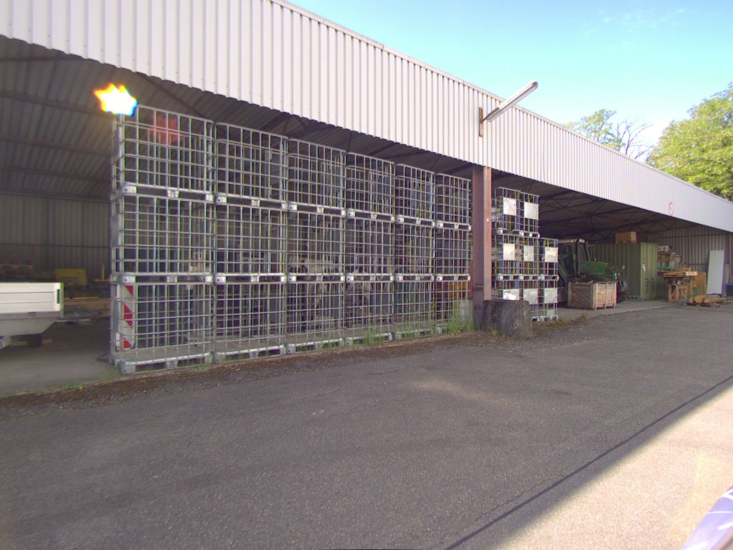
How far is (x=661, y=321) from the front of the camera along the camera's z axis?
13.2 metres

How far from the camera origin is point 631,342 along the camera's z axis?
363 inches

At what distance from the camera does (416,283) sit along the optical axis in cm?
933

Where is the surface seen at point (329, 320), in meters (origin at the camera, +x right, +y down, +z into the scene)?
(-0.69, 0.81, 8.42)

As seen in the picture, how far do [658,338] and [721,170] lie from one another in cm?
3670

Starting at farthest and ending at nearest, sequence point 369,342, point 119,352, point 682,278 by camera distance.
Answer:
point 682,278
point 369,342
point 119,352

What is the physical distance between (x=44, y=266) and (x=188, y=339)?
42.8ft

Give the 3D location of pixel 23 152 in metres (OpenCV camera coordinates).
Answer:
(-9.97, -3.43, 13.30)

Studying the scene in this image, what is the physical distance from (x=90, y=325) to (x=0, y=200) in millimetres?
9131

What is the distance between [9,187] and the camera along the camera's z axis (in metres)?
16.4

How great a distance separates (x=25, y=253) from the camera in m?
13.6

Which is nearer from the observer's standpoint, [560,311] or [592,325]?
[592,325]

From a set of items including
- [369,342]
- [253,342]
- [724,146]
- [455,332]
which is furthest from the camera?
[724,146]

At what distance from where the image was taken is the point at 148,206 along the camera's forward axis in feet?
22.8

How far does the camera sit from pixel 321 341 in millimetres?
7830

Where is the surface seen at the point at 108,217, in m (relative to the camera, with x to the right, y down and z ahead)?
(-10.42, -2.25, 18.49)

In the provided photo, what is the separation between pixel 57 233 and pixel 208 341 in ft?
47.7

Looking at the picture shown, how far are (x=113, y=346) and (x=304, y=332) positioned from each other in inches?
129

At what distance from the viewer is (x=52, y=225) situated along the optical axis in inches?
682

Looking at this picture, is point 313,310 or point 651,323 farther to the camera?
point 651,323

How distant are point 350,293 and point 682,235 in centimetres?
3026

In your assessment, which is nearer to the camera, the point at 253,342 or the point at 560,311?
the point at 253,342

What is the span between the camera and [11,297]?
6.47m
